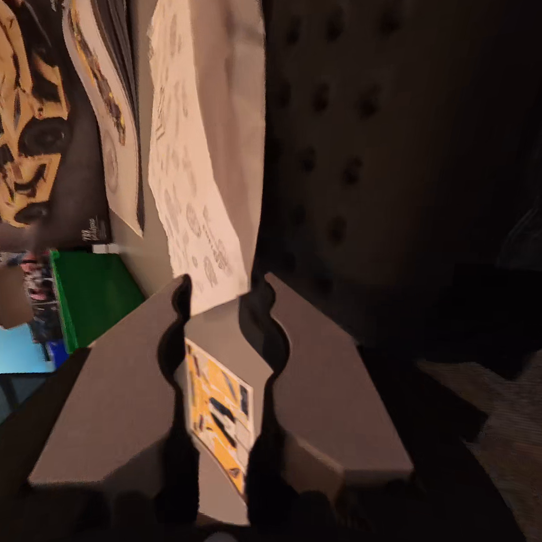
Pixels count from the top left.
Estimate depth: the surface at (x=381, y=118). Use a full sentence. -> The surface at (x=381, y=118) sits 0.121 metres from the camera.
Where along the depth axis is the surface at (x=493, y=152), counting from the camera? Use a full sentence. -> From the viewpoint of this photo, the surface at (x=493, y=152) is 0.112 metres away.
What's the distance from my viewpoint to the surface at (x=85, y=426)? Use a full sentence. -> The z-distance from the camera to the surface at (x=85, y=426) is 0.065 metres.
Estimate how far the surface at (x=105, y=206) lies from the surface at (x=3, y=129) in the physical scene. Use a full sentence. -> The distance of the surface at (x=3, y=129) from the surface at (x=105, y=206) is about 0.166 metres.
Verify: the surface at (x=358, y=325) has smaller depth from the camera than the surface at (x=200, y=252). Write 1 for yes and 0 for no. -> 1
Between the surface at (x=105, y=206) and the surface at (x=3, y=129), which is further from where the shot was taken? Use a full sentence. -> Given the surface at (x=3, y=129) and the surface at (x=105, y=206), the farther one from the lens is the surface at (x=105, y=206).
